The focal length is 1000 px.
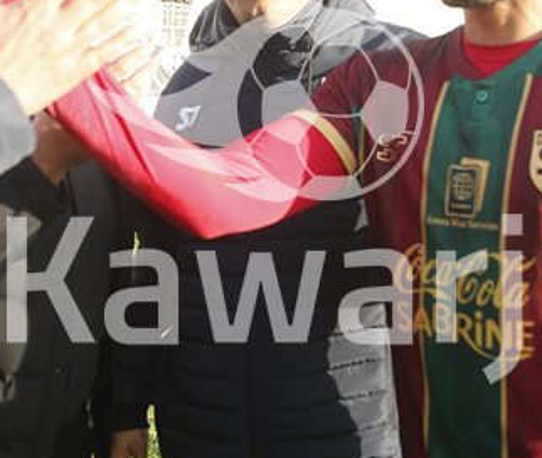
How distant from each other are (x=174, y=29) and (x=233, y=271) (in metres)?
18.4

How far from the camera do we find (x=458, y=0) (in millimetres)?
2042

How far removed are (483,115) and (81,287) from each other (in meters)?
0.99

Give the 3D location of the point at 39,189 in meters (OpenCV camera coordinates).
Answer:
(-0.46, -0.08, 1.98)

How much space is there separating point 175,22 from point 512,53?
63.7ft

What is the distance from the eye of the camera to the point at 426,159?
2.06 metres

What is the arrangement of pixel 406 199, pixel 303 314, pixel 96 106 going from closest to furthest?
pixel 96 106 < pixel 406 199 < pixel 303 314

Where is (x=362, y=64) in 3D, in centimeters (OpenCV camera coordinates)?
(21, -38, 232)

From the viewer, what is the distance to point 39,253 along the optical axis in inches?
87.4

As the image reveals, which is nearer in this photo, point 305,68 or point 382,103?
point 382,103

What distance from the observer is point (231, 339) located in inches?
99.3

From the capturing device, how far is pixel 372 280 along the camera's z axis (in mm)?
2429

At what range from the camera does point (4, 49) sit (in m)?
1.38

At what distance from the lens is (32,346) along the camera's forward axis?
223 centimetres

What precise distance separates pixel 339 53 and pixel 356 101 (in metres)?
0.39

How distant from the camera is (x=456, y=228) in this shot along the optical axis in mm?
1995

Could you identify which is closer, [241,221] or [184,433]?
[241,221]

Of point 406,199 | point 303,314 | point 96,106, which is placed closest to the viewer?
point 96,106

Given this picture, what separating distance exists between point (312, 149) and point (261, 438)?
744 millimetres

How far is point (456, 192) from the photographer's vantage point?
6.56ft

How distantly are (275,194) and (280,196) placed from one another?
0.7 inches

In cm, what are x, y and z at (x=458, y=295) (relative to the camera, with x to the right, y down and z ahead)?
(38, 13, 200)
